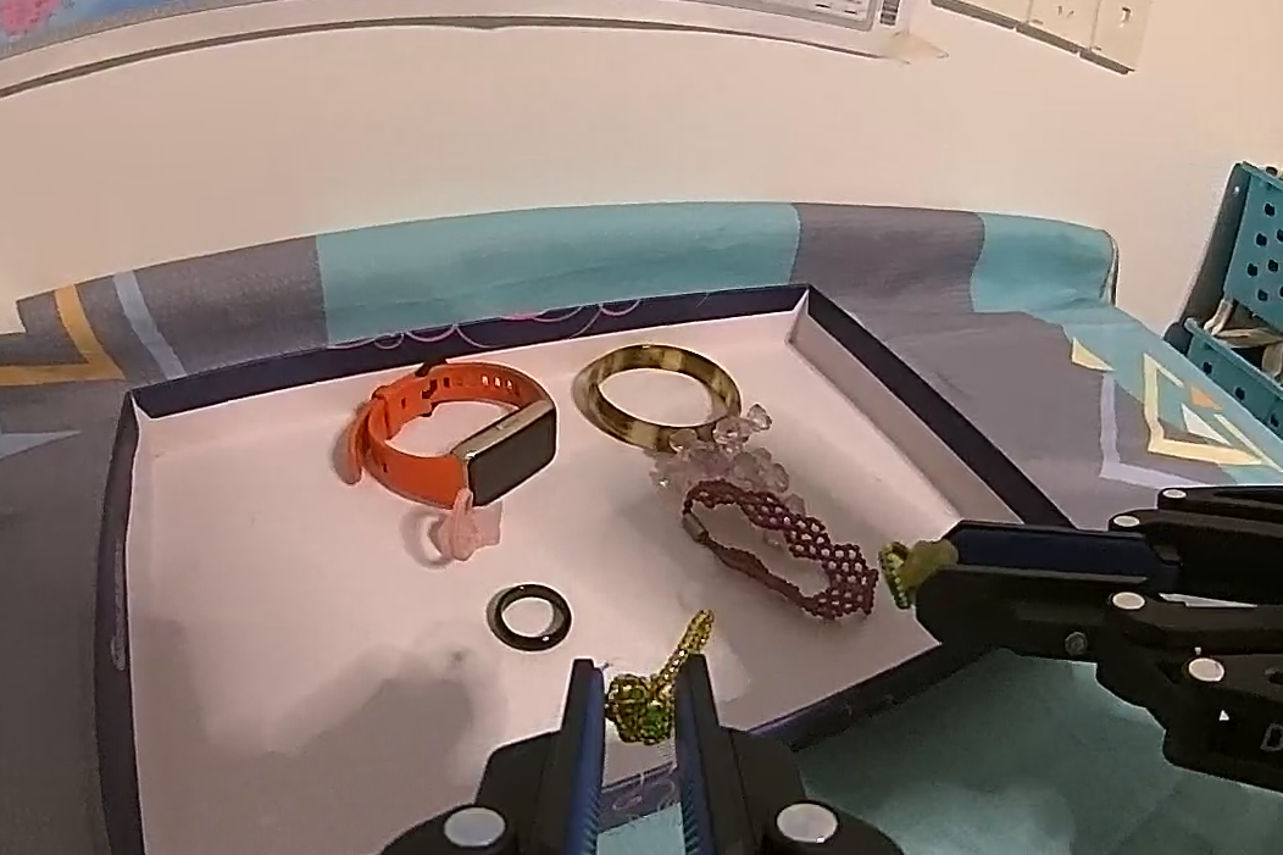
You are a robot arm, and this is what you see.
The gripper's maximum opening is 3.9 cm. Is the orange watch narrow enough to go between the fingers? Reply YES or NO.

NO.

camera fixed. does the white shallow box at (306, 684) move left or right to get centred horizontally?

Right.

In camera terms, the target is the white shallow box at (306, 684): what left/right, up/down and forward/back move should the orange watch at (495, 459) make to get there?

Left 4.5 cm; down 6.3 cm; back 5.2 cm.

